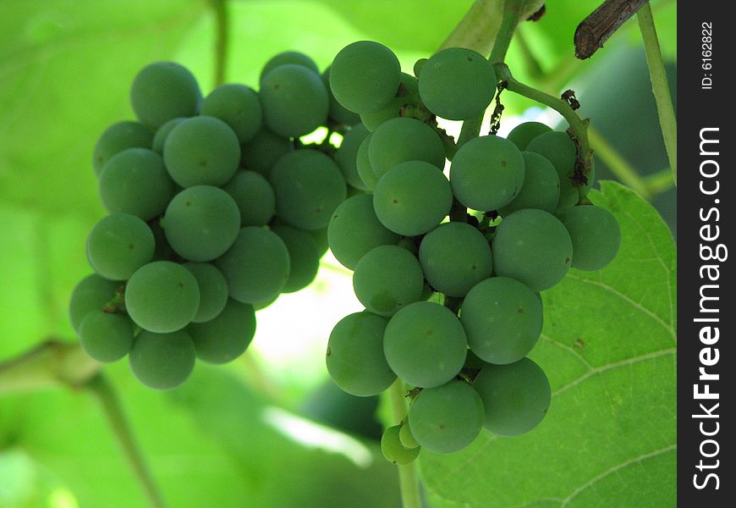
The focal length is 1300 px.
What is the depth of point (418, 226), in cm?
26.3
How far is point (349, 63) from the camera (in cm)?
28.1
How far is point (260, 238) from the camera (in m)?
0.32
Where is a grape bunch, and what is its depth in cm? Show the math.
Position in the image: (454, 262)
Edges: (441, 52), (464, 444)
Size in pixels = √((464 − 441)² + (444 − 52)²) = 393 px
True size ≈ 8.0 cm
Distance from the camera = focal length × true size ÷ size in pixels = 1300 × 8.0 ÷ 393 = 26.5 cm
